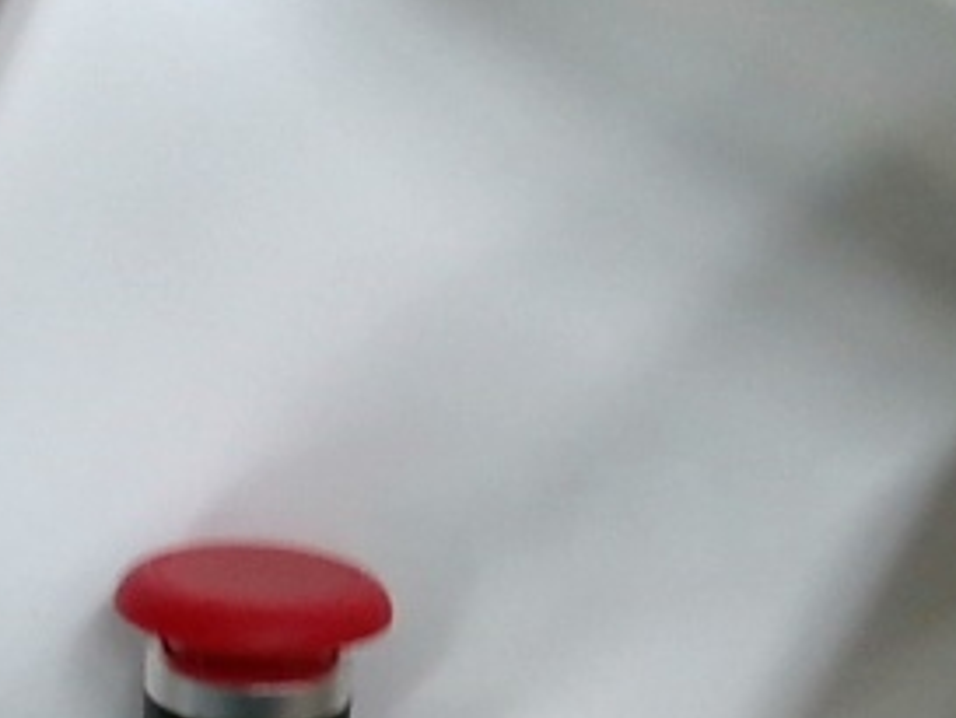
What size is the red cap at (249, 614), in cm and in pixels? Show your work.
Actual span ≈ 4.1 cm
Edges: (124, 614), (390, 614)
Span in the image = 390 - 124 = 266 px
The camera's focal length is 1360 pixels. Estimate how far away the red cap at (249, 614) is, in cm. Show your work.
Distance = focal length * actual span / span in the image = 1360 * 4.1 / 266 = 21.0 cm
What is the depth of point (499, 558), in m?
0.23
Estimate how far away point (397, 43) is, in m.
0.20
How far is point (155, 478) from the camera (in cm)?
21.4
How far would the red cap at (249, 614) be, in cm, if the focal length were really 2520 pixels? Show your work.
Distance = focal length * actual span / span in the image = 2520 * 4.1 / 266 = 38.8 cm
